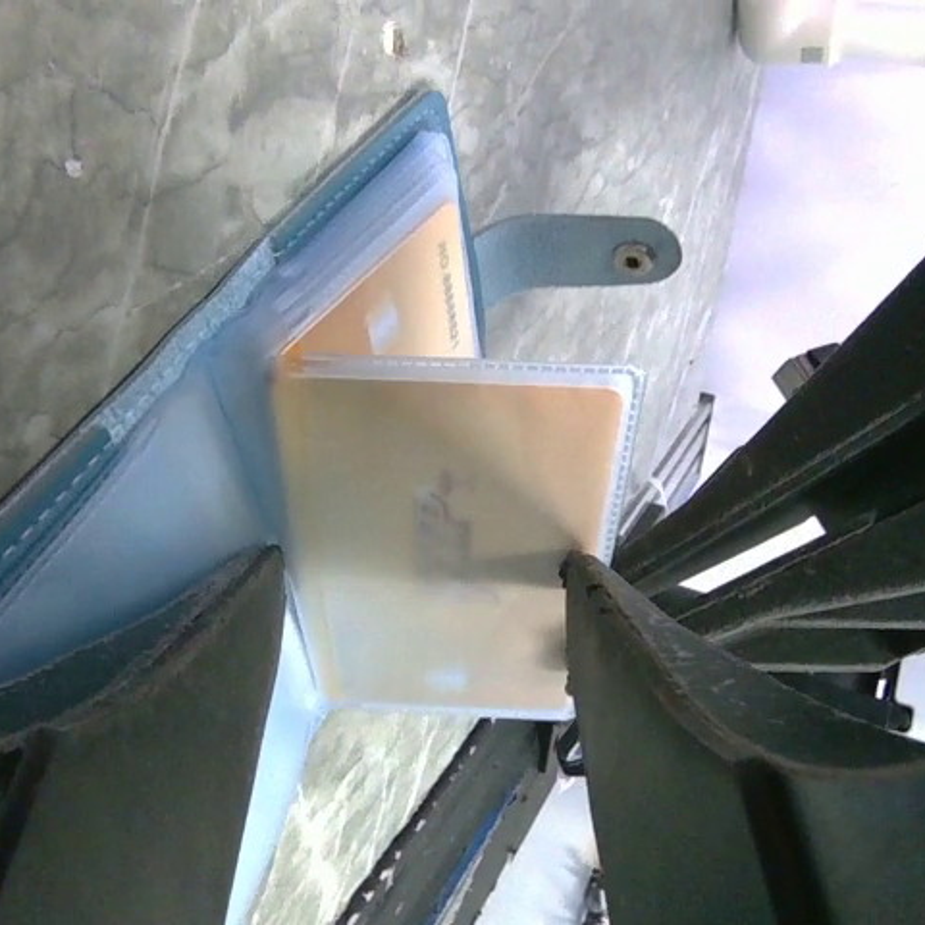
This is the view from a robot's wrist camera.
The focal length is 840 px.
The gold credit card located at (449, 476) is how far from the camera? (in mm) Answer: 139 millimetres
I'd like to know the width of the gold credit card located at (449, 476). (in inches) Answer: 2.2 inches
